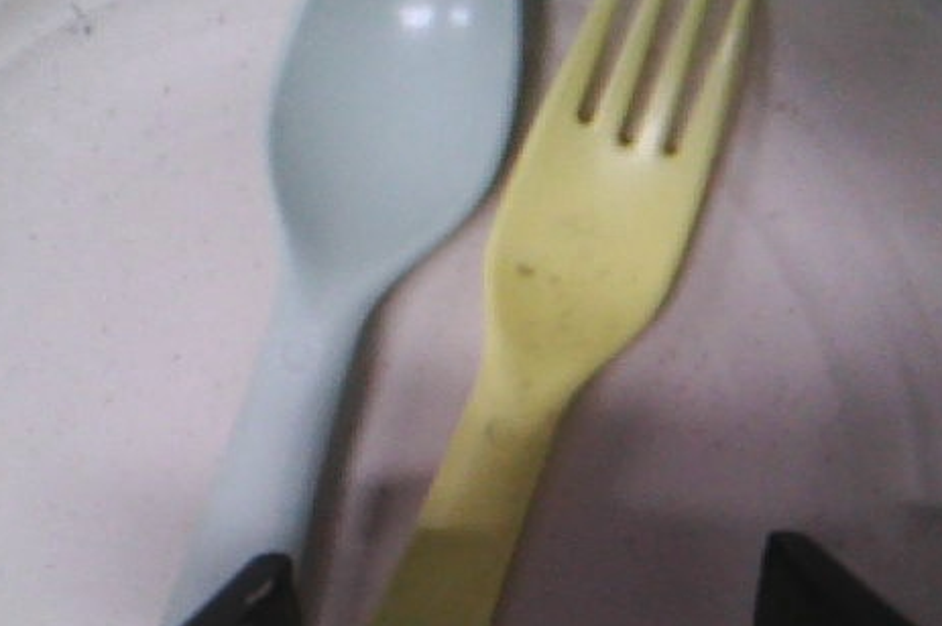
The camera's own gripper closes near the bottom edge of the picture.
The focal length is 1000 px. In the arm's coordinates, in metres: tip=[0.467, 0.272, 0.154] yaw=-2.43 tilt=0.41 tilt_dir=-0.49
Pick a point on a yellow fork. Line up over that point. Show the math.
Yellow fork: pixel (603, 196)
Spot straight below the gripper: (569, 583)
Error right in the image ≈ 0.006 m
Error up in the image ≈ 0.052 m
Image right, in the arm's axes = (cos(yaw), sin(yaw)) = (cos(-2.43), sin(-2.43)) = (-0.757, -0.653)
Image up, in the arm's axes = (-sin(yaw), cos(yaw)) = (0.653, -0.757)
Move = error right × image right + error up × image up = 0.006 × (-0.757, -0.653) + 0.052 × (0.653, -0.757) = (0.029, -0.043) m
New position = tip + move = (0.467, 0.272) + (0.029, -0.043) = (0.496, 0.229) m
Length of the move = √(0.029² + (-0.043)²) = 0.052 m
Lined up before moving (within 0.02 m)? 0.052 ≥ 0.02, so no
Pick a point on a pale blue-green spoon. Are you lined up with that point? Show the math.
Pale blue-green spoon: pixel (399, 76)
Spot straight below the gripper: (569, 583)
Error right in the image ≈ -0.019 m
Error up in the image ≈ 0.068 m
Image right, in the arm's axes = (cos(yaw), sin(yaw)) = (cos(-2.43), sin(-2.43)) = (-0.757, -0.653)
Image up, in the arm's axes = (-sin(yaw), cos(yaw)) = (0.653, -0.757)
Move = error right × image right + error up × image up = -0.019 × (-0.757, -0.653) + 0.068 × (0.653, -0.757) = (0.059, -0.039) m
New position = tip + move = (0.467, 0.272) + (0.059, -0.039) = (0.526, 0.233) m
Length of the move = √(0.059² + (-0.039)²) = 0.071 m
Lined up (within 0.02 m)? 0.071 ≥ 0.02, so no
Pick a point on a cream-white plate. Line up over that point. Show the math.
Cream-white plate: pixel (884, 368)
Spot straight below the gripper: (569, 583)
Error right in the image ≈ 0.042 m
Error up in the image ≈ 0.029 m
Image right, in the arm's axes = (cos(yaw), sin(yaw)) = (cos(-2.43), sin(-2.43)) = (-0.757, -0.653)
Image up, in the arm's axes = (-sin(yaw), cos(yaw)) = (0.653, -0.757)
Move = error right × image right + error up × image up = 0.042 × (-0.757, -0.653) + 0.029 × (0.653, -0.757) = (-0.013, -0.049) m
New position = tip + move = (0.467, 0.272) + (-0.013, -0.049) = (0.454, 0.223) m
Length of the move = √((-0.013)² + (-0.049)²) = 0.051 m
Lined up before moving (within 0.02 m)? 0.051 ≥ 0.02, so no
